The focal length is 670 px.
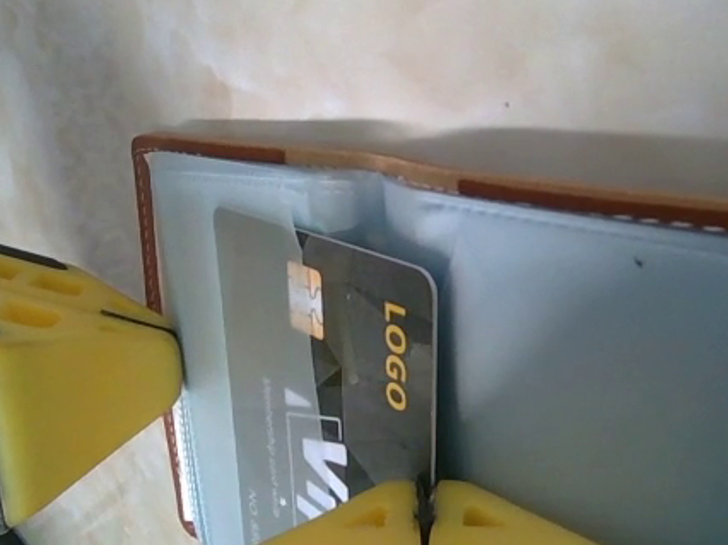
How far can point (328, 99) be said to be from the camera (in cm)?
10.8

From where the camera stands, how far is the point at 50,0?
0.584ft

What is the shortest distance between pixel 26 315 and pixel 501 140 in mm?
98

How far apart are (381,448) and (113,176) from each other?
113 mm

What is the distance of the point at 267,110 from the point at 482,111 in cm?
4.8

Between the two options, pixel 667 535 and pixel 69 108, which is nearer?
pixel 667 535

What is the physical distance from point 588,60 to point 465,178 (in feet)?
0.07

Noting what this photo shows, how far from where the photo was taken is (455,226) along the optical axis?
0.285ft

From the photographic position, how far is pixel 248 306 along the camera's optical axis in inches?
4.82

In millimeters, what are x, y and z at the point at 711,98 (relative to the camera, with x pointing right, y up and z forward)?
(35, 18, 65)

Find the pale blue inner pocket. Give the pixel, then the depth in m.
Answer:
(698, 395), 0.066 m

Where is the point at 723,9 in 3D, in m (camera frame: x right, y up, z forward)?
(0.035, 0.026, 0.062)

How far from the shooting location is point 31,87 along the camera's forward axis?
203mm

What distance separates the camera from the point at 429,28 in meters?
0.09

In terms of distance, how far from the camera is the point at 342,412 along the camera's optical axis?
0.350 ft

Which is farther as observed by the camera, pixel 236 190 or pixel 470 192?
pixel 236 190

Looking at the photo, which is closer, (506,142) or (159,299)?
(506,142)

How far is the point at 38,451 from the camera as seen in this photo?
123 millimetres

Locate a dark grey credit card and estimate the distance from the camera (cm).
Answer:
(364, 344), 9.9 cm
